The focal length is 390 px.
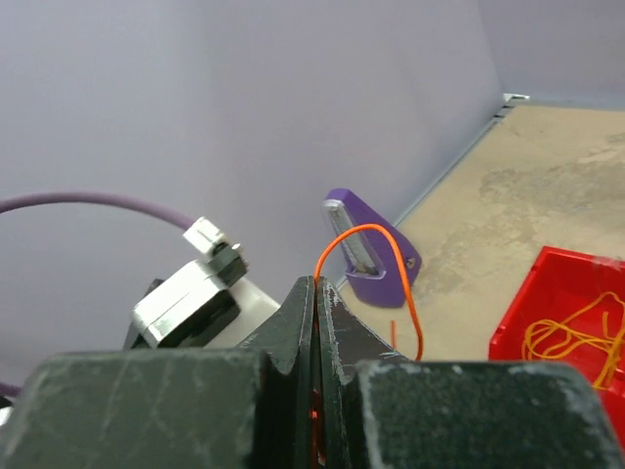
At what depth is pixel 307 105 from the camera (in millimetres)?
635

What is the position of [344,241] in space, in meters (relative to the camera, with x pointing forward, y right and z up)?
(0.594, 0.037, -0.002)

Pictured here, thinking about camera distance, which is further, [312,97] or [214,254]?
[312,97]

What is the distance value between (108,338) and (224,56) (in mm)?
472

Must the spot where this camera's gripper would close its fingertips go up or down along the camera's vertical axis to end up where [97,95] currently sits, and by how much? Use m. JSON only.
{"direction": "up", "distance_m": 0.207}

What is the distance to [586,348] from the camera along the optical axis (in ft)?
1.40

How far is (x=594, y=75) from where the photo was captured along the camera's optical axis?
2.133 feet

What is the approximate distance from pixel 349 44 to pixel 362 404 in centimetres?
69.0

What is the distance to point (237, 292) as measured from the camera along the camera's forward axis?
20.2cm

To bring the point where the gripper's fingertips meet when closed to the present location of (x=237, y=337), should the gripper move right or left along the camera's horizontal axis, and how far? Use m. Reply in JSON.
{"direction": "left", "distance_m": 0.042}

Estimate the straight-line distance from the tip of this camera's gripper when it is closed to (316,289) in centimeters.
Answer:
2.2

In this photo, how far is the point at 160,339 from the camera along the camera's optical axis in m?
0.17

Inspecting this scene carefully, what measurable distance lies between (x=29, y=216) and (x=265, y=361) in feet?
1.98

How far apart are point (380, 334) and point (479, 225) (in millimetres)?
244

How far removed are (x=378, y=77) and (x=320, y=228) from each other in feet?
0.95

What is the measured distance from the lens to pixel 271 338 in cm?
8.6

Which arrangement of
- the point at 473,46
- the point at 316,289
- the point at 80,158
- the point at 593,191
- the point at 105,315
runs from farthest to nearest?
1. the point at 473,46
2. the point at 105,315
3. the point at 593,191
4. the point at 80,158
5. the point at 316,289

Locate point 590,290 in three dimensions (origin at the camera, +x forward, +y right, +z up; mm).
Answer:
(447, 318, -59)

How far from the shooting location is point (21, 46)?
1.459 feet

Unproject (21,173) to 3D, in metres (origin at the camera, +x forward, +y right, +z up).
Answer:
(0.485, -0.382, 0.086)

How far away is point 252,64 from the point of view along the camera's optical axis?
22.55 inches

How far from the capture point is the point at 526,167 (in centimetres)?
65.8

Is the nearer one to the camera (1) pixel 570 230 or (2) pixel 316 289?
(2) pixel 316 289

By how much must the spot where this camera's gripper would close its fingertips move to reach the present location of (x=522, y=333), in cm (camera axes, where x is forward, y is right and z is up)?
(29.9, 24.0, -9.2)

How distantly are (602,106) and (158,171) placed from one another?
29.30 inches

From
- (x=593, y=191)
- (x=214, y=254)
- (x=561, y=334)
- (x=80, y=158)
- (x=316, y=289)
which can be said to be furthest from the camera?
(x=593, y=191)

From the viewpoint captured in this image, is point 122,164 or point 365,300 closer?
point 122,164
